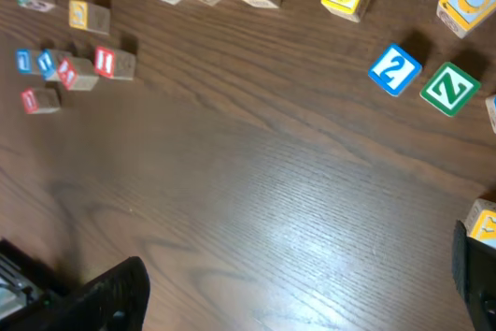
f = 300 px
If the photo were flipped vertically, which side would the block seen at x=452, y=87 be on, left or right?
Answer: right
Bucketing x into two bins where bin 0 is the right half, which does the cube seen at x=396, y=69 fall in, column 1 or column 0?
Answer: column 0
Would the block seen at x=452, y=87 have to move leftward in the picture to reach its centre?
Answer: yes
